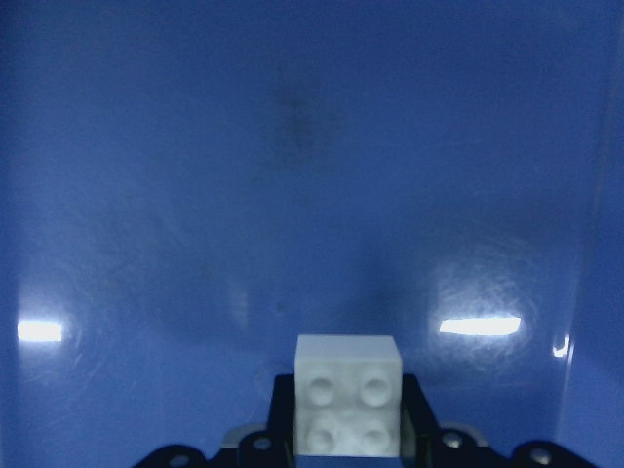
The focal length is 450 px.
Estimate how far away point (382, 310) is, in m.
0.164
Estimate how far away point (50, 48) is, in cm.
15.0
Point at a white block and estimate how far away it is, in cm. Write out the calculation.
Position in the image: (347, 375)
Edges: (295, 396), (400, 396)
Size in the image = 400 - 295 = 105 px
Physical size ≈ 3.1 cm
Depth = focal length * physical size / size in the image = 450 * 3.1 / 105 = 13.3 cm
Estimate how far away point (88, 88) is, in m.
0.152
